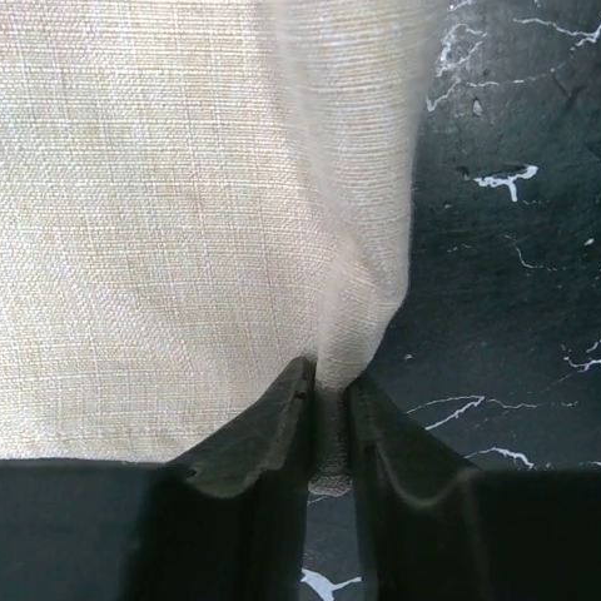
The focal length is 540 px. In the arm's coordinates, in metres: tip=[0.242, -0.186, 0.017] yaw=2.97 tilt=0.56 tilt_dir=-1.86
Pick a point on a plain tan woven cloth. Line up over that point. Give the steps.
Plain tan woven cloth: at (113, 168)
Where the gripper would land: (328, 369)
Error right in the picture ≈ -0.052 m
Error up in the picture ≈ 0.055 m
Picture right, in the arm's axes = (cos(yaw), sin(yaw)) = (cos(2.97), sin(2.97)) = (-0.985, 0.171)
Picture up, in the arm's axes = (-sin(yaw), cos(yaw)) = (-0.171, -0.985)
Move = error right · picture right + error up · picture up = -0.052 · (-0.985, 0.171) + 0.055 · (-0.171, -0.985) = (0.042, -0.063) m
Target = tip + move = (0.242, -0.186) + (0.042, -0.063) = (0.284, -0.249) m
Length of the move = √(0.042² + (-0.063)²) = 0.076 m
Lined up before moving (within 0.02 m)? 0.076 ≥ 0.02, so no
